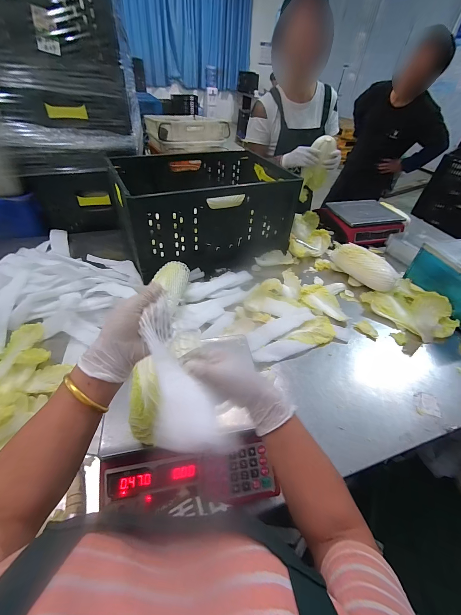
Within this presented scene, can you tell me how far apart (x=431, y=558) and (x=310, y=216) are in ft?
5.393

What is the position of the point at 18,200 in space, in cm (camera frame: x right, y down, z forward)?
(-80.9, -40.9, 99.8)

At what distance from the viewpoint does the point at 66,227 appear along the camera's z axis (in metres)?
1.101

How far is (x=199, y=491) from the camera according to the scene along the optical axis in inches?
17.62

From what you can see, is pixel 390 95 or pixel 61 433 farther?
pixel 390 95

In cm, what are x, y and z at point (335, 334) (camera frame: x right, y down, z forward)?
(30.8, 7.9, 77.1)

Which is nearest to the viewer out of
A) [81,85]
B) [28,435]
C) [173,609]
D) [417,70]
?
[173,609]

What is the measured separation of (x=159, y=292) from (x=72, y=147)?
938 mm

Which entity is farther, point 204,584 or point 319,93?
point 319,93

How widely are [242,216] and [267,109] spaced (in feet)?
1.852

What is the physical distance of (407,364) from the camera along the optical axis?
732mm

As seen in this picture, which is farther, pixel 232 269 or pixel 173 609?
pixel 232 269

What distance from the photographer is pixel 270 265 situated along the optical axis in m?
1.007

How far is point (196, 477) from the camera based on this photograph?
0.455 metres

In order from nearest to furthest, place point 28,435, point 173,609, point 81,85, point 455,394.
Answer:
point 173,609, point 28,435, point 455,394, point 81,85

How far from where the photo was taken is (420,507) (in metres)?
1.250

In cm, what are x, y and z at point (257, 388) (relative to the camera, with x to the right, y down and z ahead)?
(3.5, 10.7, 34.5)

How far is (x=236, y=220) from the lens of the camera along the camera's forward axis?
89.9 centimetres

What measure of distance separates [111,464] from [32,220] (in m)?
1.052

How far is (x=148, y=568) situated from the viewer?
0.640 feet

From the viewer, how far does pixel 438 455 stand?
4.236ft

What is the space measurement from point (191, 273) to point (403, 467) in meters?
1.450

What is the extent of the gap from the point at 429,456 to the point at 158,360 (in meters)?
1.625
